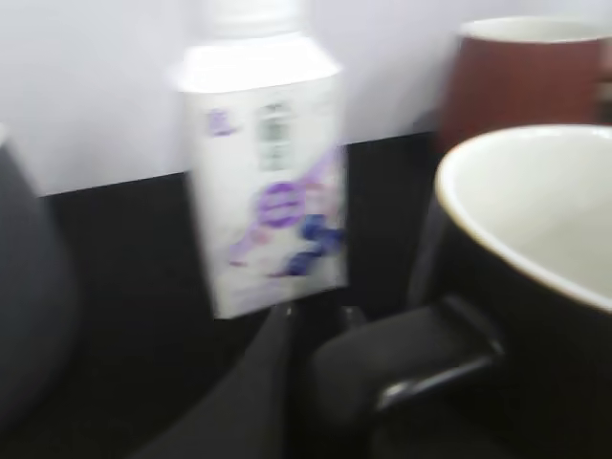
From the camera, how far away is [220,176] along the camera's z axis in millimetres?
157

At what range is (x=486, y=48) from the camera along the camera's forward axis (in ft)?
0.808

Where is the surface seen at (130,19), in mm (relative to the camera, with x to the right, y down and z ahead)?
(-96, -106, 259)

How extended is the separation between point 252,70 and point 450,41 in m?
0.223

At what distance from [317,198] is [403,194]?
0.342 feet

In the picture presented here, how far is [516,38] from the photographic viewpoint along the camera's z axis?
29.6 centimetres

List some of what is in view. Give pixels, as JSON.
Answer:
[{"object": "cup", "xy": [535, 249]}]

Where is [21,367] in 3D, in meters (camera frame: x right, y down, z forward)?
(-0.087, 0.047, 0.145)

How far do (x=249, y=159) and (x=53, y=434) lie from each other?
0.104 meters

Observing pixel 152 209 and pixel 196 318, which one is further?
pixel 152 209

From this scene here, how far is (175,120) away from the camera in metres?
0.292

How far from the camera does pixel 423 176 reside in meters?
0.283

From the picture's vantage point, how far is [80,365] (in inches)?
6.63

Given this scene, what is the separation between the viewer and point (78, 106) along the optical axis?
0.272 metres

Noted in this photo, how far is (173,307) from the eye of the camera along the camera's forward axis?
192mm

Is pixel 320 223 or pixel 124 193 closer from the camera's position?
pixel 320 223

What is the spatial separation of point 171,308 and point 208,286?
0.72 inches

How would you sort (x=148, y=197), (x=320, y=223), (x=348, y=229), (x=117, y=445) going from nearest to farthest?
(x=117, y=445) < (x=320, y=223) < (x=348, y=229) < (x=148, y=197)
